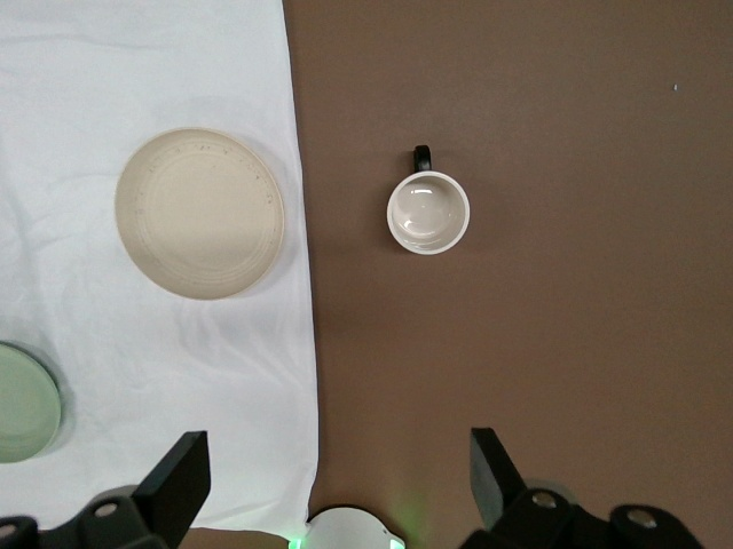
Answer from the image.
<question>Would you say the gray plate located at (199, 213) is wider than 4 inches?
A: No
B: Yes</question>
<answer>B: Yes</answer>
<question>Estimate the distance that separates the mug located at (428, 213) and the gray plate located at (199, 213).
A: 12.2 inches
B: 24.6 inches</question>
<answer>A: 12.2 inches</answer>
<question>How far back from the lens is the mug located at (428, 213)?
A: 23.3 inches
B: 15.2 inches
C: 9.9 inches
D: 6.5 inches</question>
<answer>A: 23.3 inches</answer>
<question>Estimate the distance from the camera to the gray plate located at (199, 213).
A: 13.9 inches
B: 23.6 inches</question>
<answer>B: 23.6 inches</answer>
